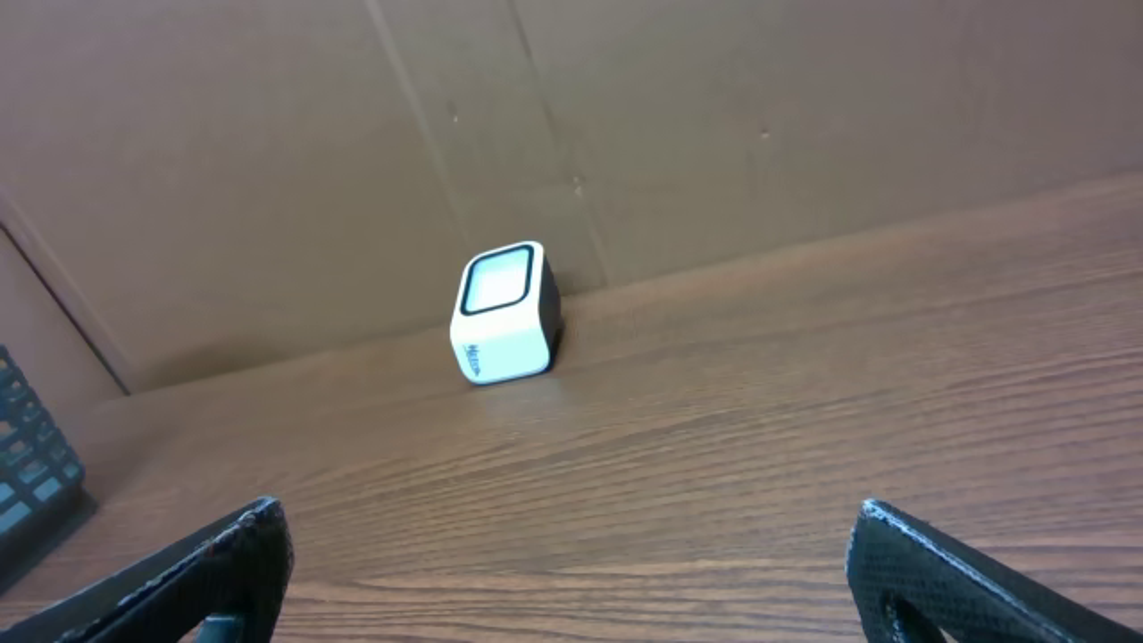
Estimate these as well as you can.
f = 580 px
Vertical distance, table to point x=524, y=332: 4 cm
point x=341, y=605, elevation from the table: 0 cm
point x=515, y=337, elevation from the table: 4 cm
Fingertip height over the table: 18 cm
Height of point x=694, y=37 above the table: 22 cm
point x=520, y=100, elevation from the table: 22 cm
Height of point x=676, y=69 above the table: 20 cm
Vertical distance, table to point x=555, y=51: 25 cm
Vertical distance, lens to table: 25 cm
